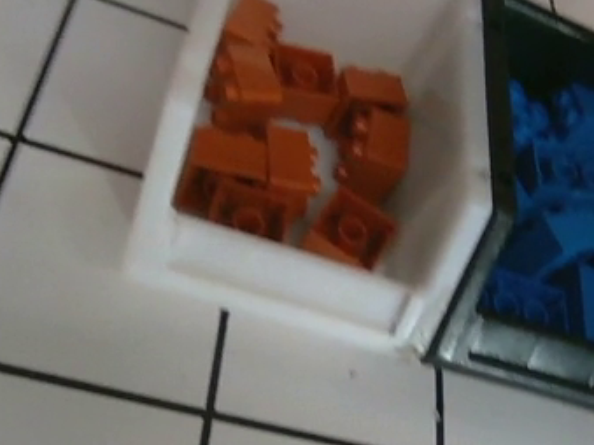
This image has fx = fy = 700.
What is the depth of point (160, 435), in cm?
25.2
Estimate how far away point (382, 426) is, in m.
0.285
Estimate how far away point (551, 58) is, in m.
0.342
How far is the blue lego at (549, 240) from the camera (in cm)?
31.2
